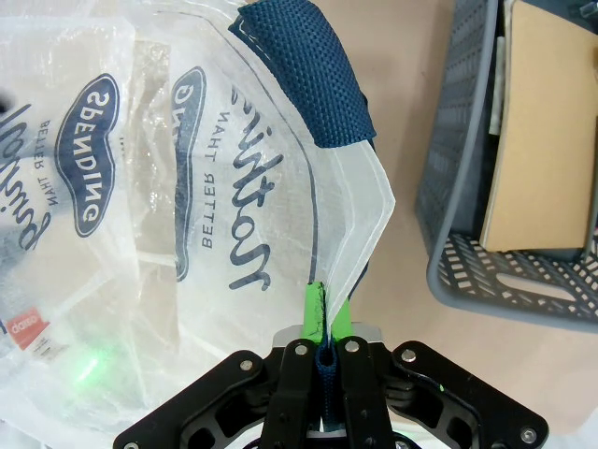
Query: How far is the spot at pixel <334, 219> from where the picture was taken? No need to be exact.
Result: 0.13 m
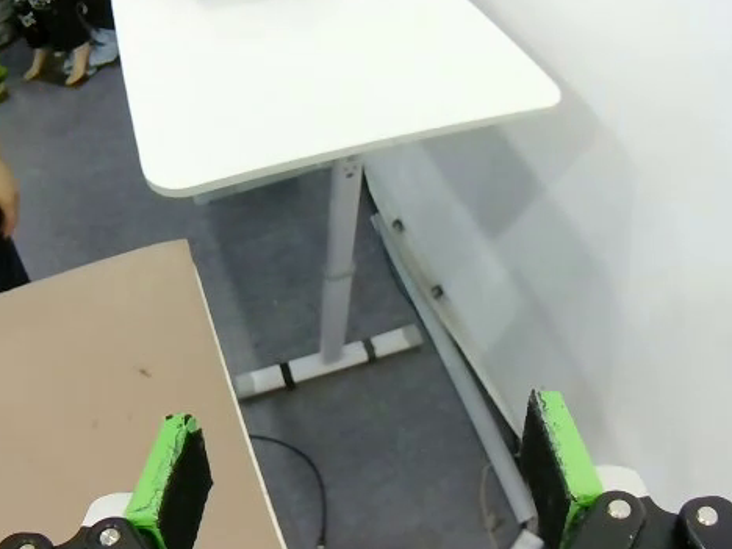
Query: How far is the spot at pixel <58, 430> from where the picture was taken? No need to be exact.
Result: 0.49 m
